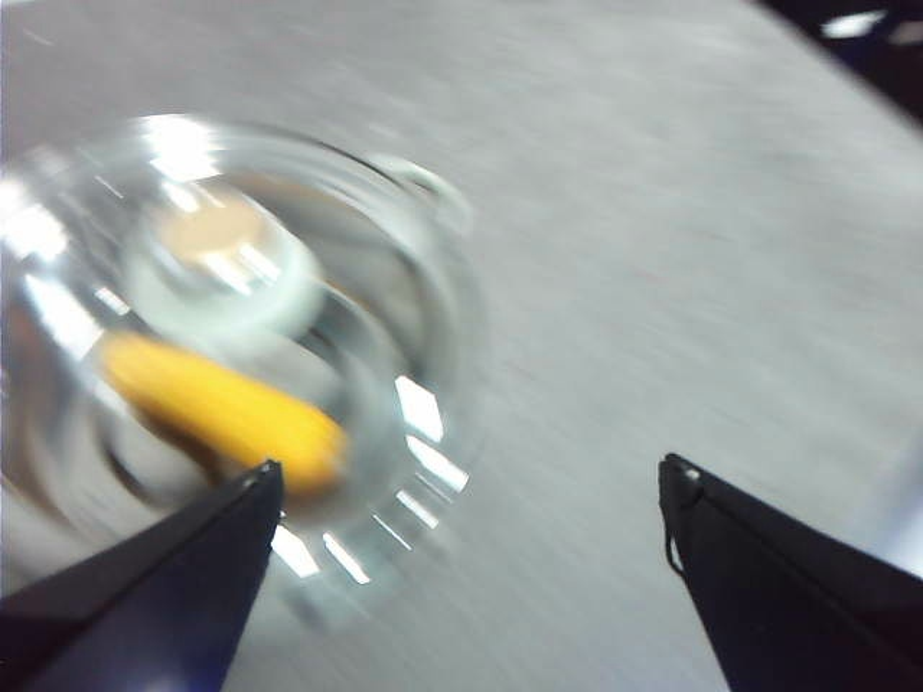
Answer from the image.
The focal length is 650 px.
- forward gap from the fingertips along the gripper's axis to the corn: 18 cm.
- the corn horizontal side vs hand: Left.
